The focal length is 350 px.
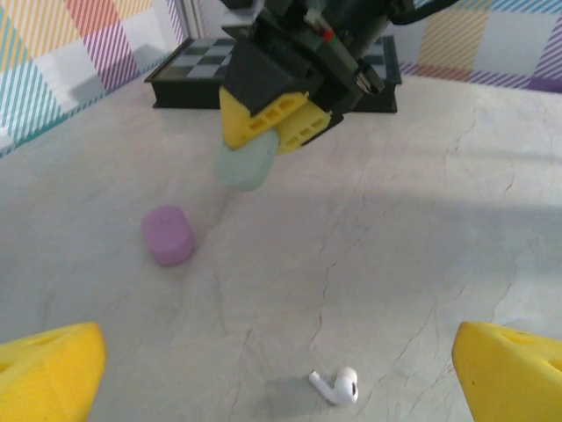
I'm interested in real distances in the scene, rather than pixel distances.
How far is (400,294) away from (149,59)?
0.652 m

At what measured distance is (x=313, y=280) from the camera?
283mm

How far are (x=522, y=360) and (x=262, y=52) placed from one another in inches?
7.74

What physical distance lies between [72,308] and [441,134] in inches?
17.02

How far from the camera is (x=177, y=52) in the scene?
57.0 centimetres

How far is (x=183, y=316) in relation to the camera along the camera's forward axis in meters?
0.268

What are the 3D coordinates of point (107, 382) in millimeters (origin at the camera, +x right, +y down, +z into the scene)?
(-116, 117, 235)

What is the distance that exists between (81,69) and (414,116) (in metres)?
0.523

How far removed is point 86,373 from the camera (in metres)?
0.088

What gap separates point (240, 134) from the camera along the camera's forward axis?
228 millimetres

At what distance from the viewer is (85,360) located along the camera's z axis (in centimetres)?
8.7

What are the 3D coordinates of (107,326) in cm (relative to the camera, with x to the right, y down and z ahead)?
(-13.1, 8.9, 26.6)

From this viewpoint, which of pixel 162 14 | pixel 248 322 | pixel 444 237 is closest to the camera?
pixel 248 322

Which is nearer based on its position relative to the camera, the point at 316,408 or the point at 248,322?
the point at 316,408

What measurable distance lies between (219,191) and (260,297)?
14.2cm

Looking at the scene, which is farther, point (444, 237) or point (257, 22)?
point (444, 237)

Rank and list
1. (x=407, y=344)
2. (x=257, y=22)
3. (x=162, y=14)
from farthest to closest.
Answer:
(x=162, y=14) → (x=407, y=344) → (x=257, y=22)

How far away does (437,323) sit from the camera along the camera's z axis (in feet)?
0.816

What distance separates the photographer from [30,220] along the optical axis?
36.2 centimetres

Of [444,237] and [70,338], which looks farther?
[444,237]

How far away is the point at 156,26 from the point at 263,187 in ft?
1.669

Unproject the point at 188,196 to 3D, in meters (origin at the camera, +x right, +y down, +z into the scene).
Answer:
(-0.094, -0.017, 0.370)

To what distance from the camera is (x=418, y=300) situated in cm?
26.3
